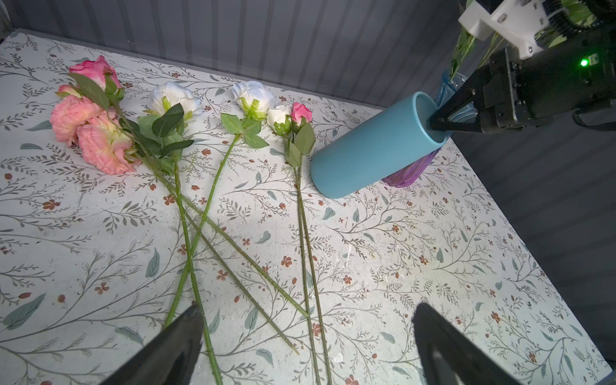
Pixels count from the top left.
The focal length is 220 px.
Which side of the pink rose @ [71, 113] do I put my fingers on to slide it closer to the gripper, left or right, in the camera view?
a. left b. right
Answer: a. left
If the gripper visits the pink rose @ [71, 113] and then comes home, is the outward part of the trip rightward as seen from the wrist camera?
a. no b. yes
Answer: a. no
